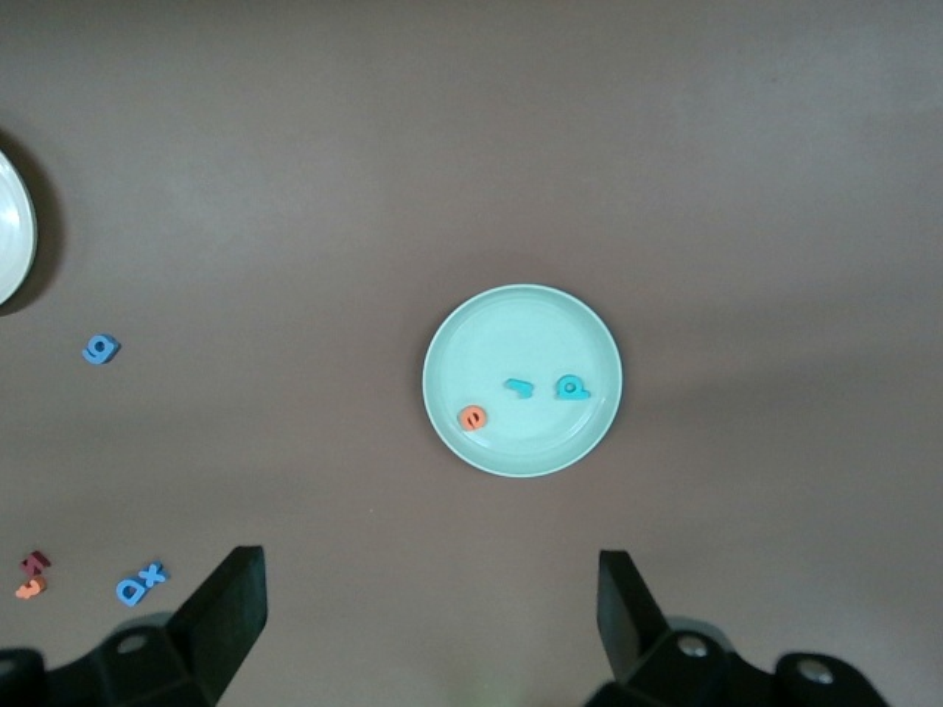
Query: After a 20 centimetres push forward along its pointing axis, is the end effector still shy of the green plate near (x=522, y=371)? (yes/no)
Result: yes
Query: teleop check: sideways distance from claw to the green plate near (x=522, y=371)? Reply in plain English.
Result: The off-center distance of the green plate near (x=522, y=371) from the gripper centerline is 6.3 centimetres to the right.
